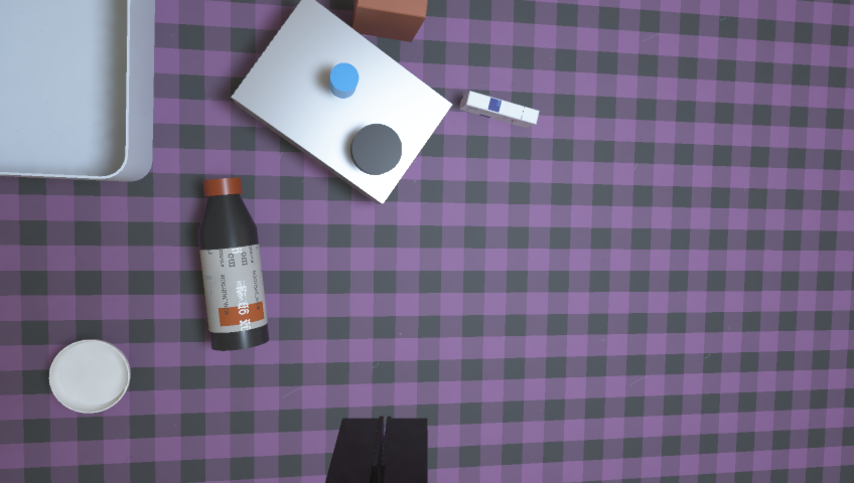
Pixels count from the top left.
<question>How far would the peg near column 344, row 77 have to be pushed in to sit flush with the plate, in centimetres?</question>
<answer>3.3 centimeters</answer>
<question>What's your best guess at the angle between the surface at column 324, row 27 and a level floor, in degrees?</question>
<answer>0°</answer>
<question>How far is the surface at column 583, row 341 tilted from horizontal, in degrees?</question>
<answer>0°</answer>
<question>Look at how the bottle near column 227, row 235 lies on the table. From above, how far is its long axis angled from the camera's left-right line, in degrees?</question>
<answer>85°</answer>
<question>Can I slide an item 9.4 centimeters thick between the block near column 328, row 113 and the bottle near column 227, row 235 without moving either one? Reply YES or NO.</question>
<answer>NO</answer>
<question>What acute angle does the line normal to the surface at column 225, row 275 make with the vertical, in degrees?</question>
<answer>7°</answer>
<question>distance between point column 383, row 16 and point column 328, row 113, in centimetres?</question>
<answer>8.7 centimeters</answer>
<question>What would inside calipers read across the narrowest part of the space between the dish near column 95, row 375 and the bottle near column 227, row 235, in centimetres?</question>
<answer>7.1 centimeters</answer>
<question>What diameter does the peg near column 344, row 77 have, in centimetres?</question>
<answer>2.1 centimeters</answer>
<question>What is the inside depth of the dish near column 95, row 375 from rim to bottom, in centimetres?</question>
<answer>1.0 centimeters</answer>
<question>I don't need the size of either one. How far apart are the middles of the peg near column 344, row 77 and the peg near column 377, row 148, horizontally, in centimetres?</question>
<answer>5.8 centimeters</answer>
